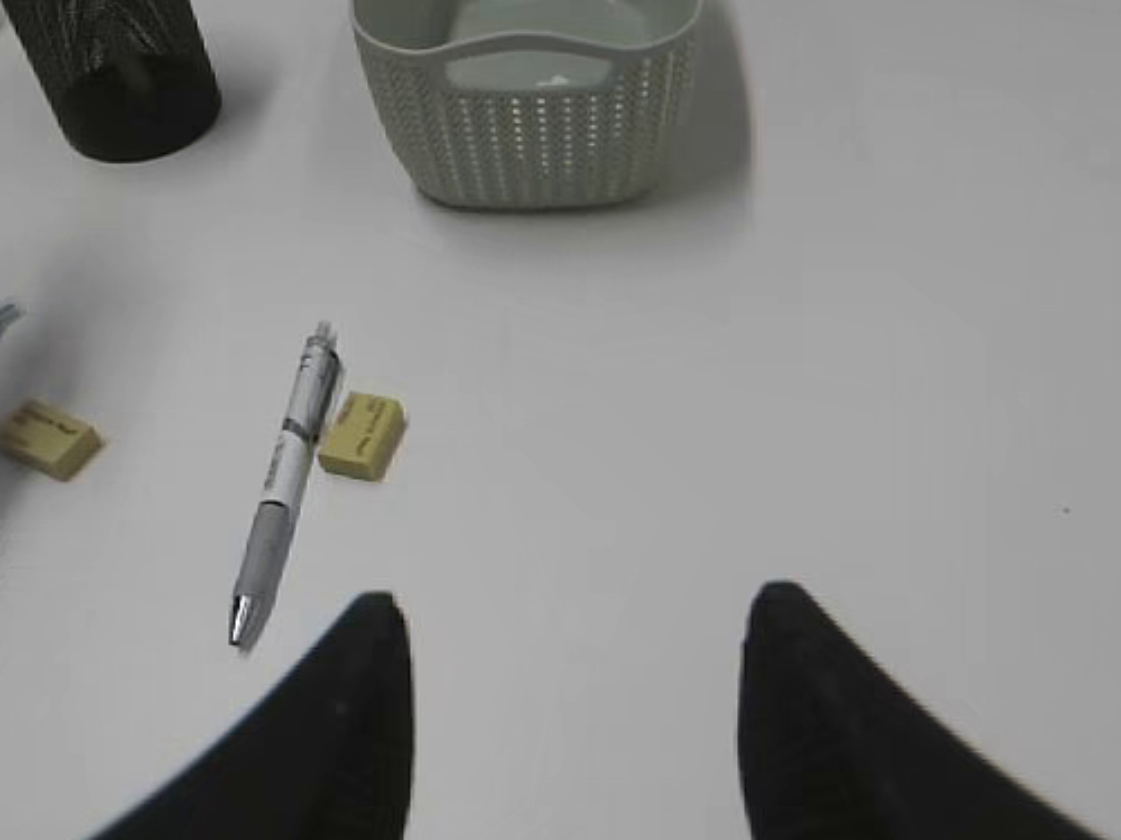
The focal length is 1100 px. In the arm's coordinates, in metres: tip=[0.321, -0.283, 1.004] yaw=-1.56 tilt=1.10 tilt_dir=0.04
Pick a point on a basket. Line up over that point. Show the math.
Basket: at (559, 124)
Where the gripper would land: below the picture
Error right in the picture ≈ -0.011 m
Error up in the picture ≈ 0.324 m
Picture right, in the arm's axes = (cos(yaw), sin(yaw)) = (cos(-1.56), sin(-1.56)) = (0.011, -1.000)
Picture up, in the arm's axes = (-sin(yaw), cos(yaw)) = (1.000, 0.011)
Move = error right × picture right + error up × picture up = -0.011 × (0.011, -1.000) + 0.324 × (1.000, 0.011) = (0.324, 0.015) m
Goal = tip + move = (0.321, -0.283) + (0.324, 0.015) = (0.645, -0.268) m
Distance to move = √(0.324² + 0.015²) = 0.324 m
Lined up already (within 0.02 m)? 0.324 ≥ 0.02, so no
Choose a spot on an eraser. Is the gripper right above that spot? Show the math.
Eraser: at (41, 437)
Where the gripper would land: below the picture
Error right in the picture ≈ -0.204 m
Error up in the picture ≈ 0.205 m
Picture right, in the arm's axes = (cos(yaw), sin(yaw)) = (cos(-1.56), sin(-1.56)) = (0.011, -1.000)
Picture up, in the arm's axes = (-sin(yaw), cos(yaw)) = (1.000, 0.011)
Move = error right × picture right + error up × picture up = -0.204 × (0.011, -1.000) + 0.205 × (1.000, 0.011) = (0.203, 0.206) m
Goal = tip + move = (0.321, -0.283) + (0.203, 0.206) = (0.524, -0.077) m
Distance to move = √(0.203² + 0.206²) = 0.289 m
Lined up (within 0.02 m)? 0.289 ≥ 0.02, so no
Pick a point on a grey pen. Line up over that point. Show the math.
Grey pen: at (321, 370)
Where the gripper would land: below the picture
Error right in the picture ≈ -0.106 m
Error up in the picture ≈ 0.237 m
Picture right, in the arm's axes = (cos(yaw), sin(yaw)) = (cos(-1.56), sin(-1.56)) = (0.011, -1.000)
Picture up, in the arm's axes = (-sin(yaw), cos(yaw)) = (1.000, 0.011)
Move = error right × picture right + error up × picture up = -0.106 × (0.011, -1.000) + 0.237 × (1.000, 0.011) = (0.236, 0.109) m
Goal = tip + move = (0.321, -0.283) + (0.236, 0.109) = (0.557, -0.174) m
Distance to move = √(0.236² + 0.109²) = 0.260 m
Lined up already (within 0.02 m)? 0.260 ≥ 0.02, so no
